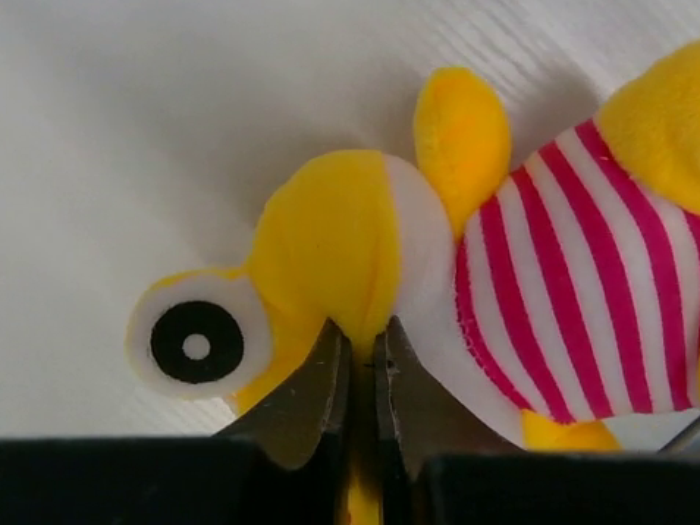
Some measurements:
- How far from the point at x=184, y=323 is the point at x=107, y=37? Measure in centimeters.
= 11.1
- What's the camera's distance to the point at x=107, y=37? Measure in centimeters.
= 19.9
- What's the camera depth reading for the point at x=118, y=63? Measure in centimeters.
= 20.1
